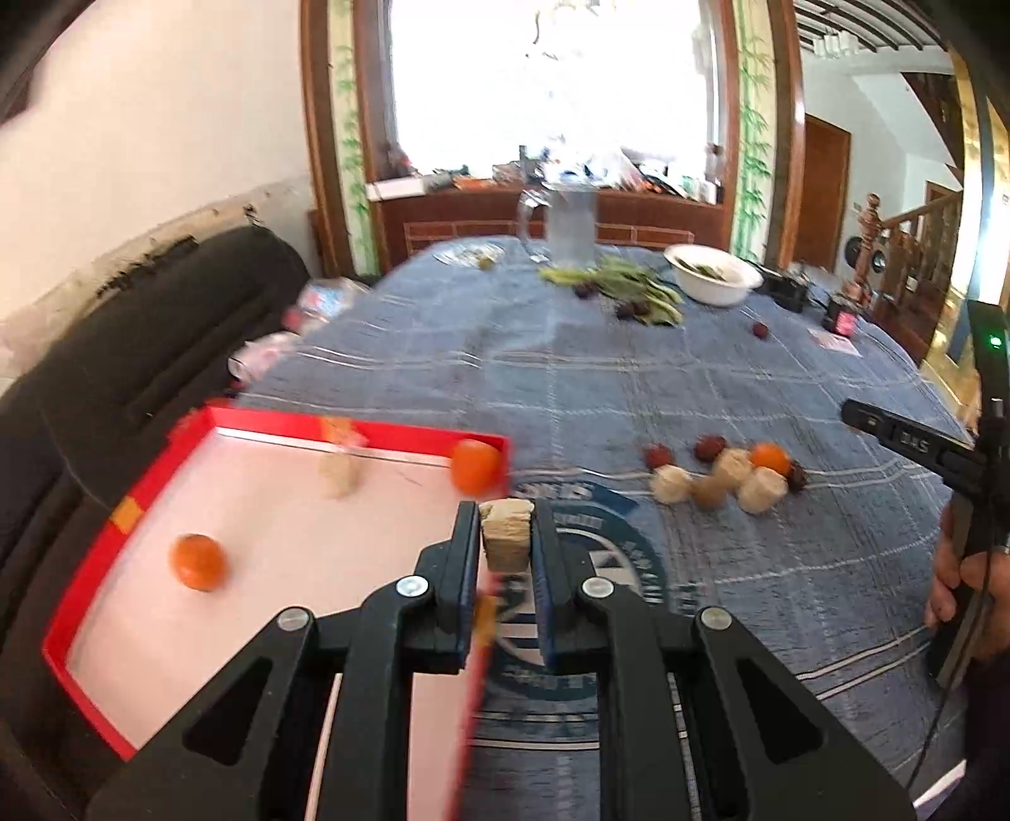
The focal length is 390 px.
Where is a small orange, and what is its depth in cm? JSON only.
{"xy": [475, 466], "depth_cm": 22.6}
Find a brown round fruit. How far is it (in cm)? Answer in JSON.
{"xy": [657, 454], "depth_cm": 25.0}
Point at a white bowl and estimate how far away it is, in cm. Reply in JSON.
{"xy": [742, 278], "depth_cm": 48.3}
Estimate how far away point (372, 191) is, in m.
1.115
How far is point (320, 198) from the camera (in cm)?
121.9
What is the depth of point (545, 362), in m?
0.369
